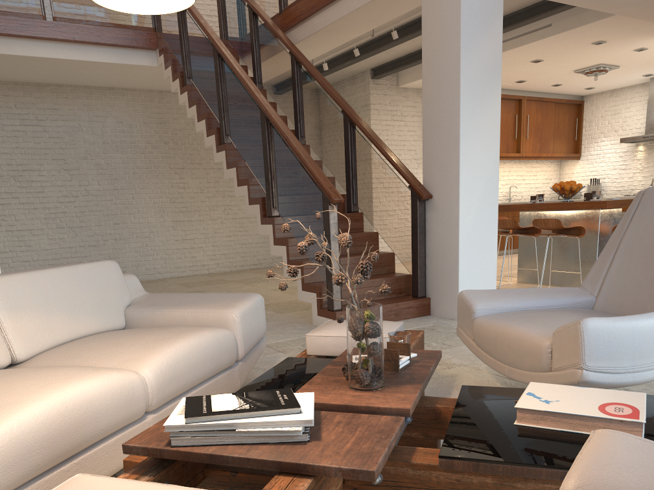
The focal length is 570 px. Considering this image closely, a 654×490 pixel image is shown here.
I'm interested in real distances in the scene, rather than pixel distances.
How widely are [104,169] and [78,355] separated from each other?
701 cm

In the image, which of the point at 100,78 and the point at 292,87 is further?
the point at 100,78

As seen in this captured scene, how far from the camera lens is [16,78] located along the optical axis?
8077 millimetres

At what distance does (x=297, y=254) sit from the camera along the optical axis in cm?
518

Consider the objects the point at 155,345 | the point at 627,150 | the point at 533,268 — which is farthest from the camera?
the point at 627,150

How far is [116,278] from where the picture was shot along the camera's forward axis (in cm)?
317

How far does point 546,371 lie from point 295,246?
3188 millimetres

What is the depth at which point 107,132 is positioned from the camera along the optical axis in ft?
29.1

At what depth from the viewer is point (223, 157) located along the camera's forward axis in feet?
20.5

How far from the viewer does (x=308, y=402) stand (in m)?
1.54

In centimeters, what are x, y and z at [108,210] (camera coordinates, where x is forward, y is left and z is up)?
(886, 333, 52)

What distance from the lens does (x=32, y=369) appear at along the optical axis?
213 centimetres

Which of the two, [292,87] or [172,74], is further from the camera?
[172,74]

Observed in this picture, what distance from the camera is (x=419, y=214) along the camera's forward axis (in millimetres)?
4997

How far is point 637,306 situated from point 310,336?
5.01ft

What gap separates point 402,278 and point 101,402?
11.8 ft

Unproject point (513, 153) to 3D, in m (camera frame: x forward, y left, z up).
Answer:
(10.62, -3.33, 1.61)

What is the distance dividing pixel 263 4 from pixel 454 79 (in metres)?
4.04

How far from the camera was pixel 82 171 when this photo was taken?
28.5 feet

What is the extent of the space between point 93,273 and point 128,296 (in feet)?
0.83

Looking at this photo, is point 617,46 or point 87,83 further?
point 87,83

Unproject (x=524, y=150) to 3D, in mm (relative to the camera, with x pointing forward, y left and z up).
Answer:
(10705, -3568, 1666)

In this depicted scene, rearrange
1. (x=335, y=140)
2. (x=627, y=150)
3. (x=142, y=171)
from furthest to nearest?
(x=627, y=150) → (x=142, y=171) → (x=335, y=140)
